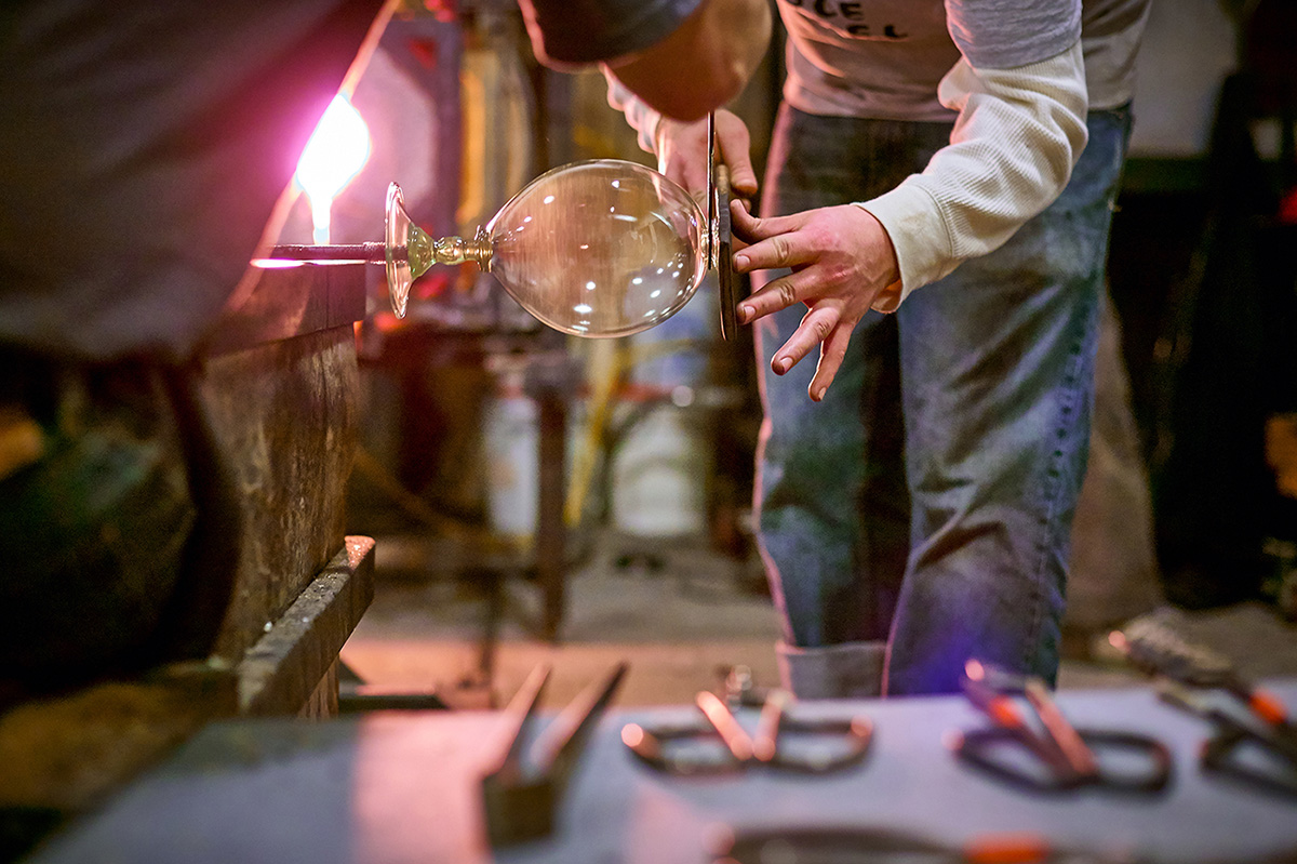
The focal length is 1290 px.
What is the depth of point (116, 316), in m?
0.685
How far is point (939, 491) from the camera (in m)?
1.157
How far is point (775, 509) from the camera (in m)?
1.285
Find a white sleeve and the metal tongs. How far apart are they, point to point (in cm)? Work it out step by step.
White sleeve: at (987, 167), depth ≈ 99.3 cm
Metal tongs: at (744, 745), depth ≈ 67.6 cm
Gap across the image ≈ 42.4 cm
Depth gap = 99.3 - 67.6 = 31.7 cm
Total distance = sqrt(gap across the image^2 + depth gap^2) = sqrt(42.4^2 + 31.7^2) = 52.9 cm
